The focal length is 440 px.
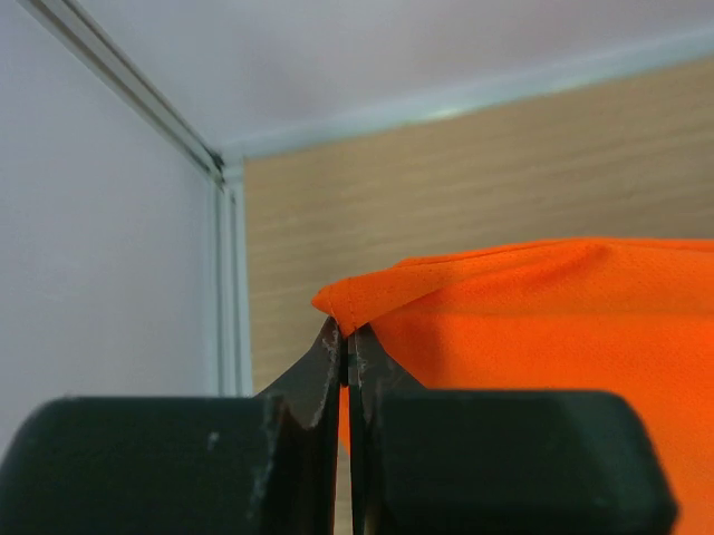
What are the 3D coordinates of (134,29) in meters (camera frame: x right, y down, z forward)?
(-0.238, -0.256, 0.461)

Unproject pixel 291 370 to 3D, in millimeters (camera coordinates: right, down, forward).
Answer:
(-15, 22, 96)

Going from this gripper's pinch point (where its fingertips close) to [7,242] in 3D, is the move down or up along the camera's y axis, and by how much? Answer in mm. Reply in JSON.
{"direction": "up", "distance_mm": 40}

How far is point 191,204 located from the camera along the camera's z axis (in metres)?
0.624

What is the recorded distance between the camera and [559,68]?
573 millimetres

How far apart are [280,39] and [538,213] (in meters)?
0.363

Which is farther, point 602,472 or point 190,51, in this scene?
point 190,51

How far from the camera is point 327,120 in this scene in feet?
2.045

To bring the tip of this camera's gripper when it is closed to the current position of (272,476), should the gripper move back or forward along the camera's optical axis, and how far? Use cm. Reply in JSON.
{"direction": "back", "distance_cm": 11.5}

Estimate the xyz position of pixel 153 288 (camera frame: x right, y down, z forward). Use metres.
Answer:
(-0.239, 0.021, 0.509)

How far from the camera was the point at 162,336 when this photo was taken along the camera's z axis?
511 millimetres

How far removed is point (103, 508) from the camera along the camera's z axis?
1.14 inches

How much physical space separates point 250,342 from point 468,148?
376 millimetres

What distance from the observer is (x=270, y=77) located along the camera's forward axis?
1.788ft

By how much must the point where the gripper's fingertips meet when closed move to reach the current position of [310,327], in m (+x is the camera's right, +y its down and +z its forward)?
(-0.055, 0.053, 0.395)

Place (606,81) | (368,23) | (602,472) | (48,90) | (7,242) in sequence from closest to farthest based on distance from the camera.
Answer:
(602,472)
(7,242)
(48,90)
(368,23)
(606,81)

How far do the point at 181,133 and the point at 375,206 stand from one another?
28.8cm

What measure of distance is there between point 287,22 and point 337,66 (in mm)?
86

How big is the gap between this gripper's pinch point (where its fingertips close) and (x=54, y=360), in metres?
0.335

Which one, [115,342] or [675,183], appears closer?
[115,342]

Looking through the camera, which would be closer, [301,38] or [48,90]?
[48,90]

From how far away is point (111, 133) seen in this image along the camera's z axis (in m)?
0.479

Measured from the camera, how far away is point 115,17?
1.460 feet

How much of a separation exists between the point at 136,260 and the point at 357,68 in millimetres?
351

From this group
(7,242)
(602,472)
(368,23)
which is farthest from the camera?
(368,23)

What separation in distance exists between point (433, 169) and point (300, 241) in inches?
7.78

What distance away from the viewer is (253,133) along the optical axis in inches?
25.29
